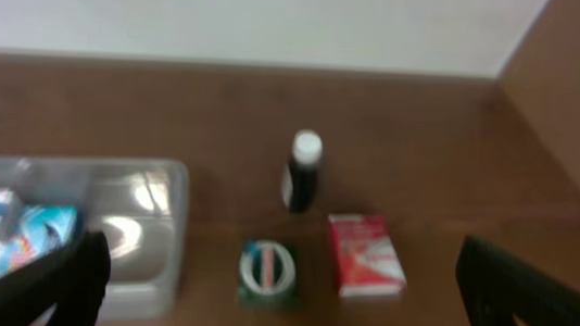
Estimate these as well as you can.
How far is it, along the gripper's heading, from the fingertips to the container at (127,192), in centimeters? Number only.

24.9

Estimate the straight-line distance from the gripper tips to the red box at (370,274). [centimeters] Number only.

31.4

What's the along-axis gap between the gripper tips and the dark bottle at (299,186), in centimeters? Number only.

27.6

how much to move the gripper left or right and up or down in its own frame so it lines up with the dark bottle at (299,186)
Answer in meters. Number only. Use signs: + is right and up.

+0.018, -0.156

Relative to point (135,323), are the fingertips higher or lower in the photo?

higher

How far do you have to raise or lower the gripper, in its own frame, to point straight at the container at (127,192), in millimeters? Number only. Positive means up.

-149

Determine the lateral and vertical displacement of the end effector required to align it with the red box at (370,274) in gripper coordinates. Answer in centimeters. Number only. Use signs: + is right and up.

+9.2, -22.0

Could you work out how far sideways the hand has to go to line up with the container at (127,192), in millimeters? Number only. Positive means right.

-171

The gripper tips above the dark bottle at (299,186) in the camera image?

no

